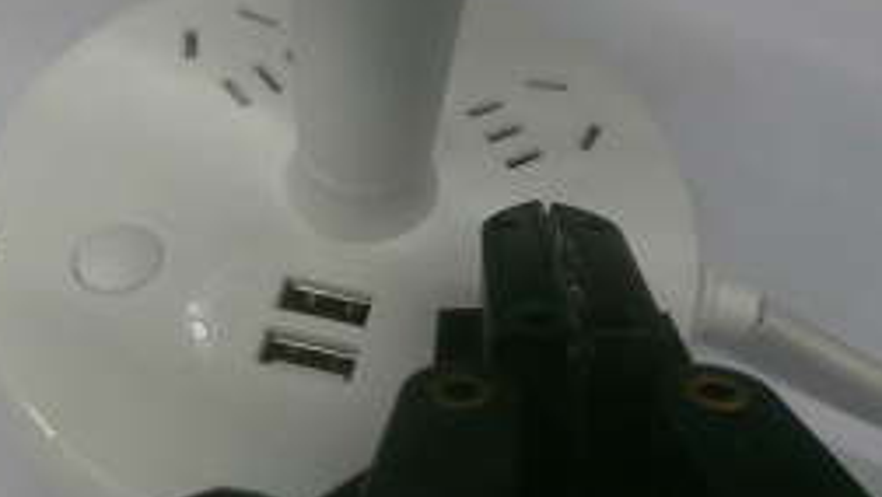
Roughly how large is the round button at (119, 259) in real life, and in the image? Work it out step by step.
Physical size ≈ 1.2 cm
Edge pixels: (75, 259), (162, 259)
Size in pixels = 162 − 75 = 87 px
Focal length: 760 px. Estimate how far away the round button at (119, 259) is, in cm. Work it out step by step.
Depth = focal length × physical size ÷ size in pixels = 760 × 1.2 ÷ 87 = 10.5 cm
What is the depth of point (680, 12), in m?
0.217
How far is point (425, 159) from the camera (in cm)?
11.6
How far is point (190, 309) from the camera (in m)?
0.109
